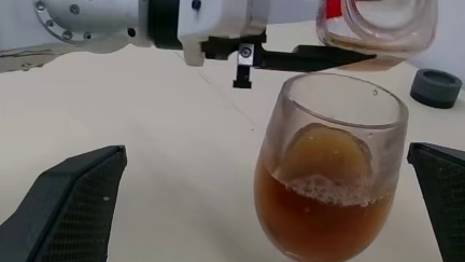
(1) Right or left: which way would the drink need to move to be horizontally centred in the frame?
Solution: left
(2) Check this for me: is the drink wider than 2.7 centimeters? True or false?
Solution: True
